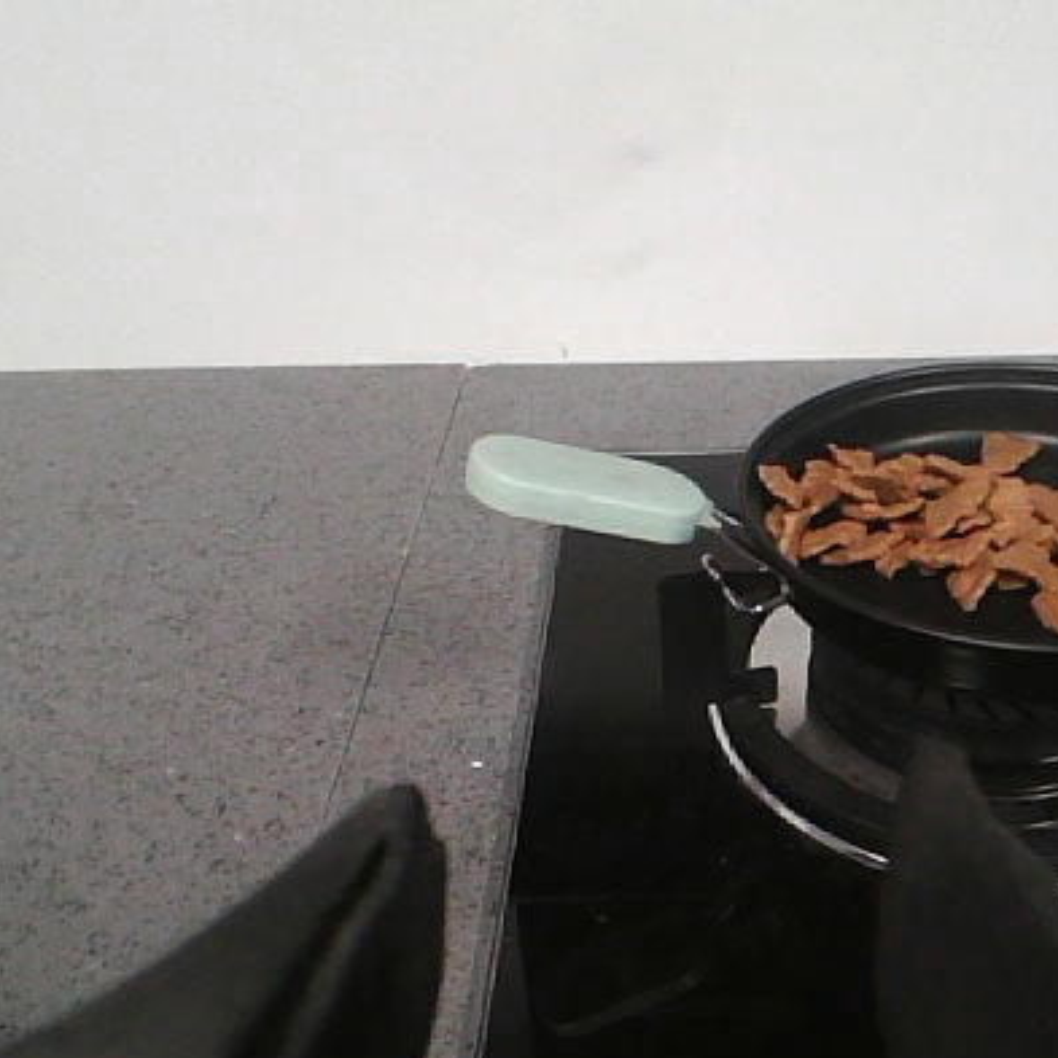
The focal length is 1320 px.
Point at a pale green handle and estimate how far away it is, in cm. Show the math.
Location: (529, 477)
Edge pixels: (466, 466), (709, 513)
Apparent size = √((709 − 466)² + (513 − 466)²) = 248 px
True size ≈ 6.6 cm
Distance from the camera = focal length × true size / apparent size = 1320 × 6.6 / 248 = 35.1 cm
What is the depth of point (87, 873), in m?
0.39
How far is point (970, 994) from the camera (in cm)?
10.5
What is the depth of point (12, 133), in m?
0.61
